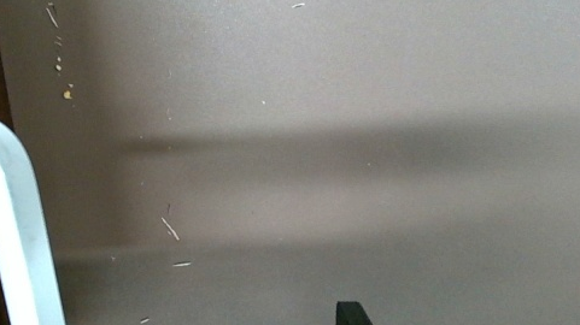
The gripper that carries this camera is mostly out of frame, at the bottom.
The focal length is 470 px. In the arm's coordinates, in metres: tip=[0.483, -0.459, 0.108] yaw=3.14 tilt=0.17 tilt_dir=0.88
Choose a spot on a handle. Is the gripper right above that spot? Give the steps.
Handle: pixel (6, 241)
Where the gripper would land: (231, 199)
Gap right in the picture ≈ -0.038 m
Gap up in the picture ≈ 0.048 m (measured parallel to the ground, though from here the point appears below the landing spot)
Picture right, in the arm's axes = (cos(yaw), sin(yaw)) = (cos(3.14), sin(3.14)) = (-1.000, 0.002)
Picture up, in the arm's axes = (-sin(yaw), cos(yaw)) = (-0.002, -1.000)
Move = gap right · picture right + gap up · picture up = -0.038 · (-1.000, 0.002) + 0.048 · (-0.002, -1.000) = (0.038, -0.048) m
Target = tip + move = (0.483, -0.459) + (0.038, -0.048) = (0.521, -0.507) m
Distance to move = √(0.038² + (-0.048)²) = 0.061 m
Lined up (within 0.02 m)? 0.061 ≥ 0.02, so no
